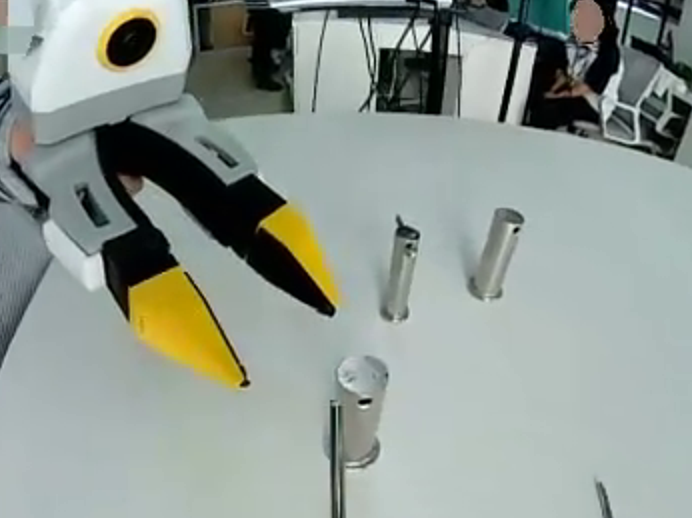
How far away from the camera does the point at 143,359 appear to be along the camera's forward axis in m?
0.228

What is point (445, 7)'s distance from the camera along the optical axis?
1.762 ft

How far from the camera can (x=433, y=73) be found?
81.5cm

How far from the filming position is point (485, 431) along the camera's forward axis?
20.3 centimetres

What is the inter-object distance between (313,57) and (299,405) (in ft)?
6.577

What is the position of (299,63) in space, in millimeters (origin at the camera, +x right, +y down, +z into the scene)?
(-210, -981, 1928)

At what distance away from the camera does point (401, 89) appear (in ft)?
8.536

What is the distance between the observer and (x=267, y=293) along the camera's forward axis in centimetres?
27.7

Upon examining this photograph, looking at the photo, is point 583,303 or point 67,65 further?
point 583,303

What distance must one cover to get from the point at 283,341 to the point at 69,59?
190 mm

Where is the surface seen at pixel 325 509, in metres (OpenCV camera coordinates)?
(-0.008, 0.111, 0.166)

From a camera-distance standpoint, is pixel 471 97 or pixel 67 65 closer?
pixel 67 65

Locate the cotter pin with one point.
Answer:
(335, 457)

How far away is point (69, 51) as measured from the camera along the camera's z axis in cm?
11.8

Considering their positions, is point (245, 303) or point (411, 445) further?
point (245, 303)

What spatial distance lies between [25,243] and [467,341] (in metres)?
0.359

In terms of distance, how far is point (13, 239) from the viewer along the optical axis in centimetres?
27.7

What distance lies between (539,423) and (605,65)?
2.374 m
